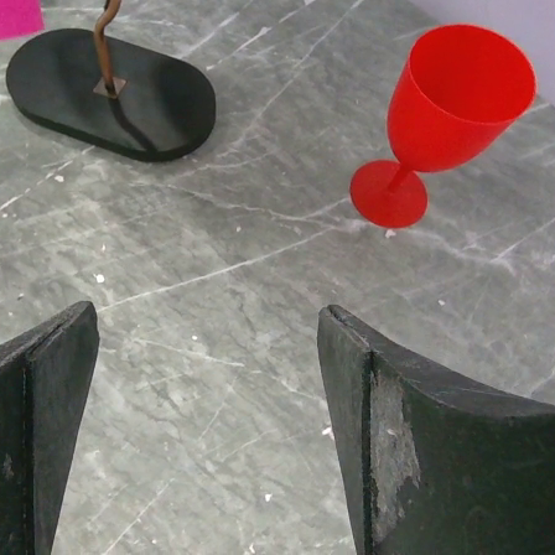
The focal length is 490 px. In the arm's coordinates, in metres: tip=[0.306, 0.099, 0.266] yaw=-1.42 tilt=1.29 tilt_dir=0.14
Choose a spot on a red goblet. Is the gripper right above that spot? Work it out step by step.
Red goblet: pixel (466, 84)
Going straight down, the gripper lands at: (212, 405)
Error right in the picture ≈ 0.183 m
Error up in the picture ≈ 0.215 m
Picture right, in the arm's axes = (cos(yaw), sin(yaw)) = (cos(-1.42), sin(-1.42)) = (0.150, -0.989)
Picture up, in the arm's axes = (-sin(yaw), cos(yaw)) = (0.989, 0.150)
Move = error right · picture right + error up · picture up = 0.183 · (0.150, -0.989) + 0.215 · (0.989, 0.150) = (0.240, -0.149) m
Goal = tip + move = (0.306, 0.099) + (0.240, -0.149) = (0.546, -0.050) m
Length of the move = √(0.240² + (-0.149)²) = 0.282 m
Lined up (within 0.02 m)? 0.282 ≥ 0.02, so no
